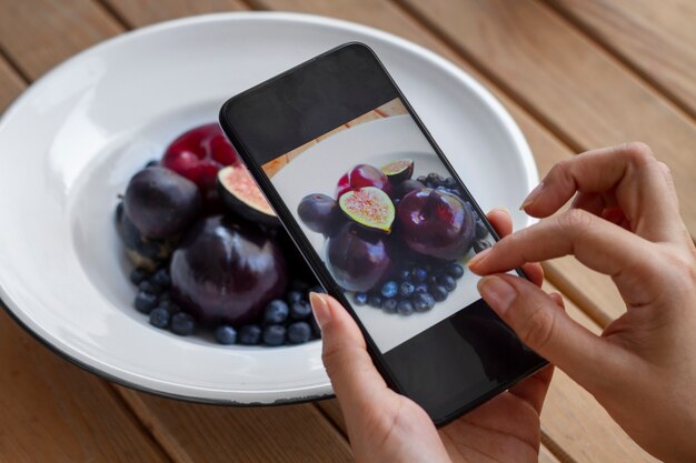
Width-wise, the fruit on plate @ (227, 271) comes in at 0.058 metres.
Edge to edge, the smartphone @ (380, 225) spans 0.076 metres.
The picture puts the fruit on plate @ (227, 271) at a depth of 0.636 metres.
The estimated length of the smartphone @ (380, 225) is 0.172 metres.
From the camera's viewpoint, the farther of the smartphone @ (380, 225) and the halved fig @ (245, 195) is the halved fig.
